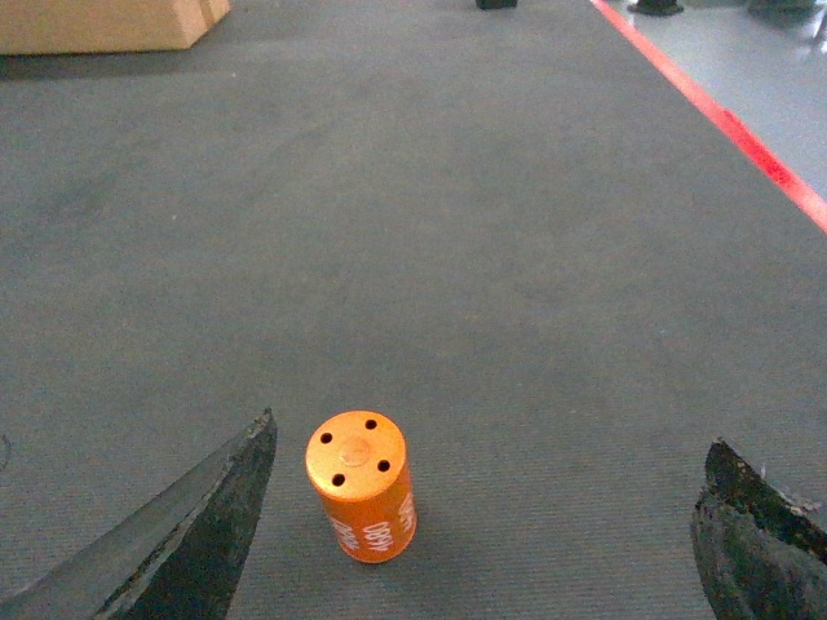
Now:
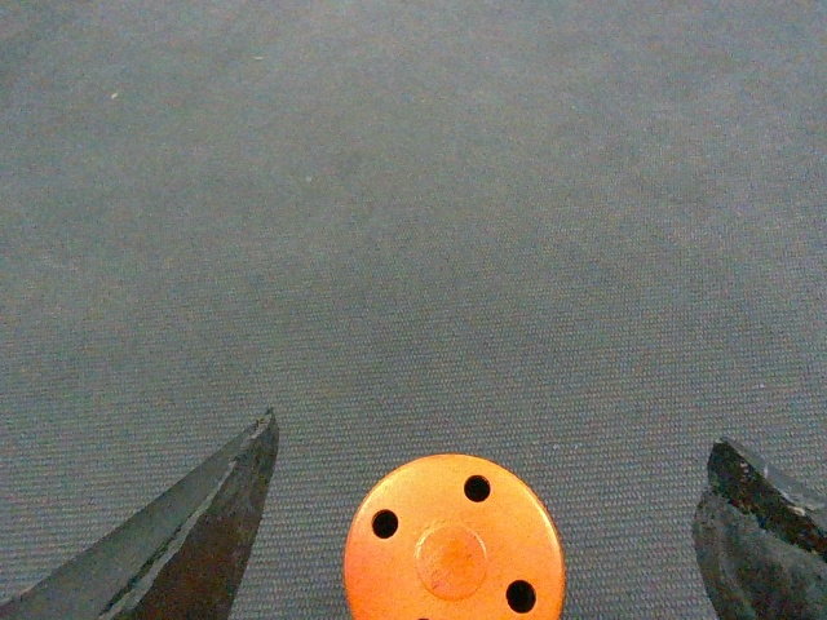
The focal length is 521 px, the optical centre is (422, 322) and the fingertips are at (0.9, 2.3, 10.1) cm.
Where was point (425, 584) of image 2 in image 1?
[342, 461]
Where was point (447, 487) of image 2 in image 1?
[357, 424]
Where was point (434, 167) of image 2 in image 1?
[389, 273]
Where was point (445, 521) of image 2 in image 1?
[354, 436]
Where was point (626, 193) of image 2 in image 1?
[510, 294]
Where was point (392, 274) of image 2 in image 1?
[353, 342]
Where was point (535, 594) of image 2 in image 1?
[390, 465]
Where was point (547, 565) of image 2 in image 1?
[397, 454]
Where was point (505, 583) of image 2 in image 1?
[378, 460]
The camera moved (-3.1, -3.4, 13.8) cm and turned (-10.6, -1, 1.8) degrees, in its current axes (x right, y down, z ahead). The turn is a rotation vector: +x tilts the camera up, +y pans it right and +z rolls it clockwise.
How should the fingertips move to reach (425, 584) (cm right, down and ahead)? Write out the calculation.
Same point in image 1: (342, 461)
Lens distortion: small
With the camera's turn undone = (342, 461) rotated by (10.6, 1, -1.8) degrees = (356, 364)
Parallax in y = 364 - 584 = -220 px
Pixels from centre = 364 - 322 = 42 px
Depth = (focal length * move down - pixels from centre * move ahead) / parallax = (521 * (-3.4) - 42 * 13.8) / (-220) = (-1771.4 - 579.6) / (-220) = -2351 / (-220) = 10.7 cm
Right of the camera = (x - centre x) * depth / focal length = (425 - 422) * 10.7 / 521 = 0.1 cm
Down from the camera = (y - centre y) * depth / focal length = (584 - 322) * 10.7 / 521 = 5.4 cm
From the fingertips = (right, down, depth) - fingertips = (0.1, 5.4, 10.7) - (0.9, 2.3, 10.1) = (-0.8, 3.1, 0.6) cm
Would closing now pinch that exact spot? no
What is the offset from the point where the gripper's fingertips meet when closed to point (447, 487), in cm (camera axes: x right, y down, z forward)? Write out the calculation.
Same point in image 1: (357, 424)
Lens distortion: small
With the camera's turn undone = (357, 424) rotated by (10.6, 1, -1.8) degrees = (369, 328)
Parallax in y = 328 - 487 = -159 px
Pixels from centre = 328 - 322 = 6 px
Depth = (focal length * move down - pixels from centre * move ahead) / parallax = (521 * (-3.4) - 6 * 13.8) / (-159) = (-1771.4 - 82.8) / (-159) = -1854.2 / (-159) = 11.7 cm
Right of the camera = (x - centre x) * depth / focal length = (447 - 422) * 11.7 / 521 = 0.6 cm
Down from the camera = (y - centre y) * depth / focal length = (487 - 322) * 11.7 / 521 = 3.7 cm
From the fingertips = (right, down, depth) - fingertips = (0.6, 3.7, 11.7) - (0.9, 2.3, 10.1) = (-0.3, 1.4, 1.6) cm
Would closing now pinch that exact spot? no
